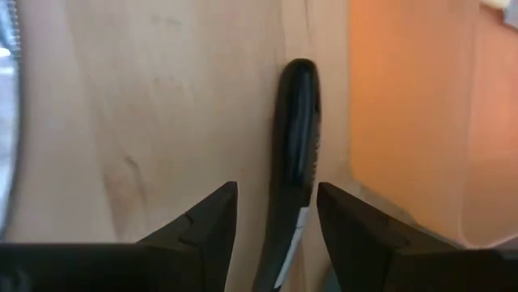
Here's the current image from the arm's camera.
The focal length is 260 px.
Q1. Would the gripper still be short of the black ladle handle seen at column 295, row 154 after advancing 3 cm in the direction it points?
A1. no

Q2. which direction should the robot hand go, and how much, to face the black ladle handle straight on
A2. 1 cm right / 1 cm up

